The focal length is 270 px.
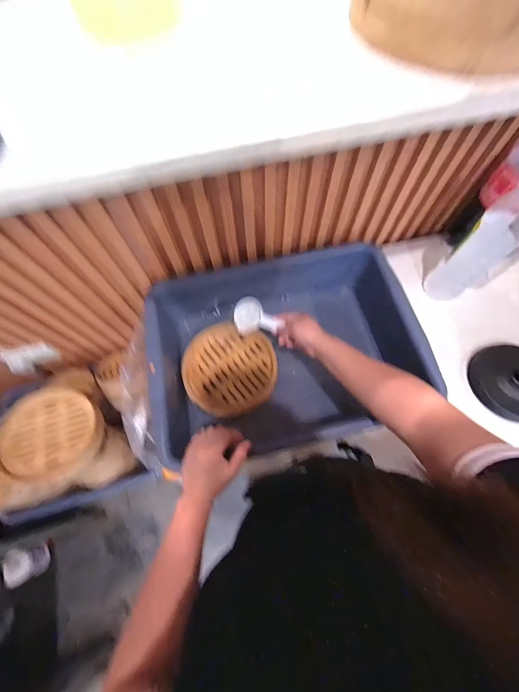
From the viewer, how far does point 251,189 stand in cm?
46.6

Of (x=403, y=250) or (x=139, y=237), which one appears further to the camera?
(x=403, y=250)

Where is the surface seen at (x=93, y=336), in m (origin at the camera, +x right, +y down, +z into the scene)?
(-0.457, -0.027, 0.752)

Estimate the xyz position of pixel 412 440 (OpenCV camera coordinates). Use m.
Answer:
(0.205, 0.127, 0.365)

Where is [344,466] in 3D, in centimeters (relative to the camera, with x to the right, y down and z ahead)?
(12.7, 18.0, 40.6)

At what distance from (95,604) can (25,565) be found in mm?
464

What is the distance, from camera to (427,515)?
0.33 m

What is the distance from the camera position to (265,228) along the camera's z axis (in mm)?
556

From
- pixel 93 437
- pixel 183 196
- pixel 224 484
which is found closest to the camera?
pixel 224 484

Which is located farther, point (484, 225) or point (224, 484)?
point (484, 225)

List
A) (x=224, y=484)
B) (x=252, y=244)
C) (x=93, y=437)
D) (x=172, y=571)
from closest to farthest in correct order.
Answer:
(x=172, y=571), (x=224, y=484), (x=252, y=244), (x=93, y=437)

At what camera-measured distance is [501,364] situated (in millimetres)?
525

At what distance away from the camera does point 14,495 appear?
0.61 m

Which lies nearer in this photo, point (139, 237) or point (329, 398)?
point (139, 237)

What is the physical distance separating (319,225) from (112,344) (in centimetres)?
65.7

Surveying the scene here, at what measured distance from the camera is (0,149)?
0.20m

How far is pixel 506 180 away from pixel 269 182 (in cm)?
44.6

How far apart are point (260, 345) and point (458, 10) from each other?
0.53 metres

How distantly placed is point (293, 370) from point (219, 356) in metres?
0.17

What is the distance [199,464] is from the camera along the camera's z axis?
397 millimetres

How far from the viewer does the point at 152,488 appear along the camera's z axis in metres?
1.30

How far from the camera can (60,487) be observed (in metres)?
0.68

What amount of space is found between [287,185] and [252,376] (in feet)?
1.25
